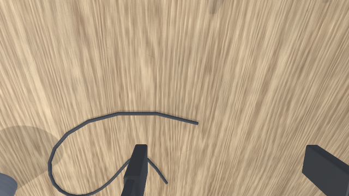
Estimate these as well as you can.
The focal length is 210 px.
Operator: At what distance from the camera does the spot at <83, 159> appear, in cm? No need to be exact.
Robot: Around 25 cm
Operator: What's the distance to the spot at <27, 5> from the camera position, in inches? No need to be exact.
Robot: Around 6 in
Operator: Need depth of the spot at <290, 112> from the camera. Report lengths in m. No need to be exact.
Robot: Around 0.27 m
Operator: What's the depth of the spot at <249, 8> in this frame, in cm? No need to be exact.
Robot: Around 19 cm
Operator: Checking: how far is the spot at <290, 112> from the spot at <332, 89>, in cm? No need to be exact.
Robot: Around 6 cm
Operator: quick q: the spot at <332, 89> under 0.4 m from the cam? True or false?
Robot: True
